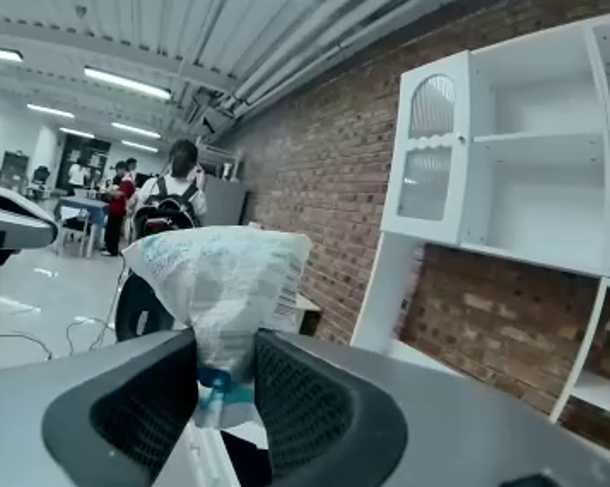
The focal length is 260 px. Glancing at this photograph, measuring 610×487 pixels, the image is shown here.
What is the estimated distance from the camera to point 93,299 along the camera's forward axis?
6.187 feet

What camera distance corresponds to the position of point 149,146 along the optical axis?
11.525ft

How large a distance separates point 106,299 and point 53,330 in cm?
74.5

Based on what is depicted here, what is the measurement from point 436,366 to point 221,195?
2.311 metres

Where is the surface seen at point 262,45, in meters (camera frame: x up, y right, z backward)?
(1.936, -0.318, -2.105)

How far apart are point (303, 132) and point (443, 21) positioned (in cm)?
130.6

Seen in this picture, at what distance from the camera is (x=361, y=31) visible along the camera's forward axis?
1399mm

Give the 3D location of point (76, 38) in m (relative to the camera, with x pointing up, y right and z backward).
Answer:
(2.299, -2.435, -1.602)

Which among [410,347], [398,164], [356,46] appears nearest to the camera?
[398,164]

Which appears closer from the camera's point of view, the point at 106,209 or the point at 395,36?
the point at 395,36

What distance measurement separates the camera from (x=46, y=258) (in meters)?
2.123

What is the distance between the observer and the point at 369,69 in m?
1.540

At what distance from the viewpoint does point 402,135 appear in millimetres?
959

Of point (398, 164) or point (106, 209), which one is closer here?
point (398, 164)

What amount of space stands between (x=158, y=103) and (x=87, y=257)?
2610 mm

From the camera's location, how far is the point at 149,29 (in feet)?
5.839

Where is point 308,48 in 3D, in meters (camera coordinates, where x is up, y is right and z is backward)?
(1.434, 0.103, -1.659)

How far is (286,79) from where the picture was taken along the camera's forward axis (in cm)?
208.9

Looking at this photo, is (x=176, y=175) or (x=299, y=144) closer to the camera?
(x=176, y=175)

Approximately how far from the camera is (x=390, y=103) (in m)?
1.402

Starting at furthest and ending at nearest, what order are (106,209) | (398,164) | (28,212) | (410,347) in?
(106,209), (410,347), (398,164), (28,212)

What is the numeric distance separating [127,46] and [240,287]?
3498 millimetres

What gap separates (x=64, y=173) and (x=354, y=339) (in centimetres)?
466.0
